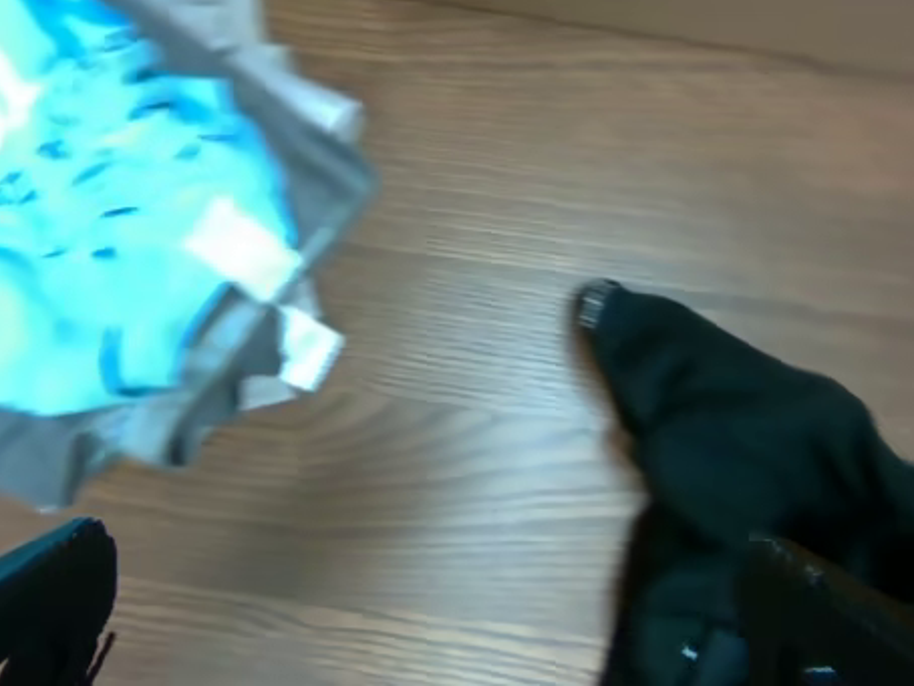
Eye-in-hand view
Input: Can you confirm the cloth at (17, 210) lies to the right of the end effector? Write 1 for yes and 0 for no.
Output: 0
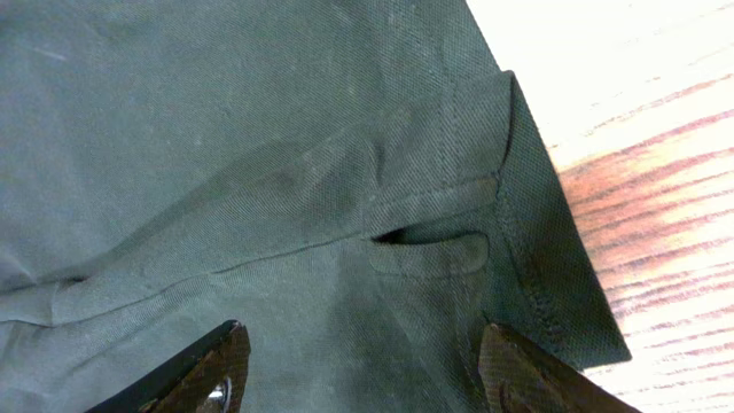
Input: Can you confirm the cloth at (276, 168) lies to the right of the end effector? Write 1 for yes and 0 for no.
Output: 0
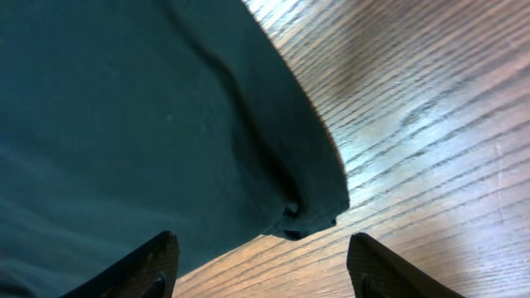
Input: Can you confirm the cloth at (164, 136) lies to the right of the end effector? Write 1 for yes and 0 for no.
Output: 0
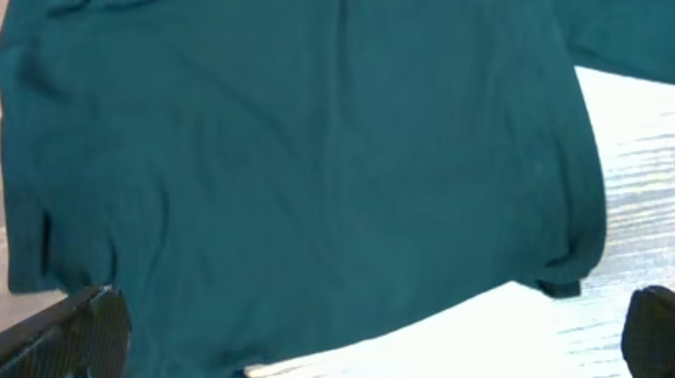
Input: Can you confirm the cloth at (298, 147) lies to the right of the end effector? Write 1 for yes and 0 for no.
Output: 0
